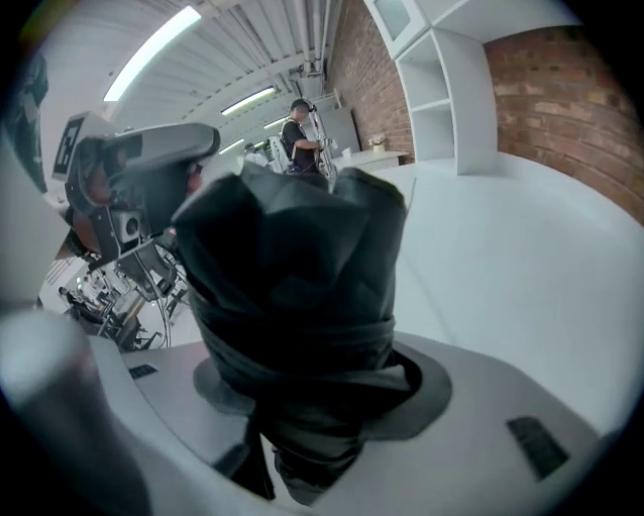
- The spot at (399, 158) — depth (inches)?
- Its depth is about 48.0 in.
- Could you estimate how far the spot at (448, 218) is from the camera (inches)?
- I'd estimate 9.1 in.
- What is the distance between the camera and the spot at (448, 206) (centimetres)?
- Close to 25.8 cm.
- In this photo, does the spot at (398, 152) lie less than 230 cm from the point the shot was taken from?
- yes
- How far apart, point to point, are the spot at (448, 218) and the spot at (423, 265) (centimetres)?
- I'd say 13.8 cm.
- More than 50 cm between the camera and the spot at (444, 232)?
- no
